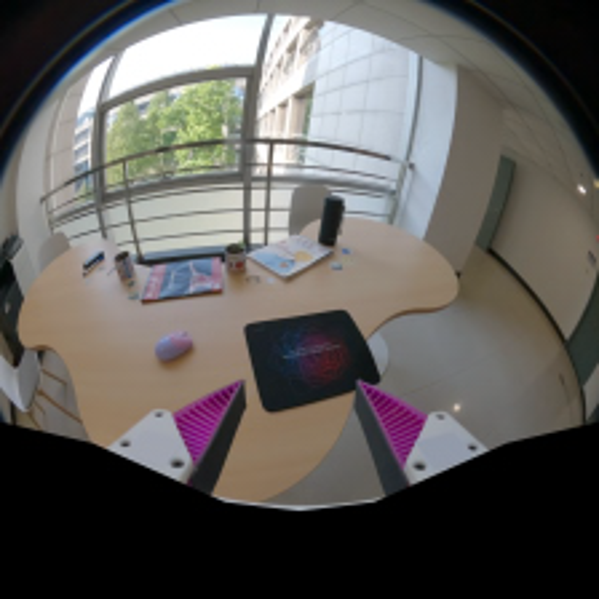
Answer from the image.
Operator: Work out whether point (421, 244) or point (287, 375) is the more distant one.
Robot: Point (421, 244)
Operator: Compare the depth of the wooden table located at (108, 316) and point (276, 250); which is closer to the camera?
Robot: The wooden table located at (108, 316)
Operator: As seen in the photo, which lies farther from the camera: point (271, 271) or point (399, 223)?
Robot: Point (399, 223)
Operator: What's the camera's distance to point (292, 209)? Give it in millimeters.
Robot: ~1555 millimetres
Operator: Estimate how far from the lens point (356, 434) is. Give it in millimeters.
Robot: ~1090 millimetres
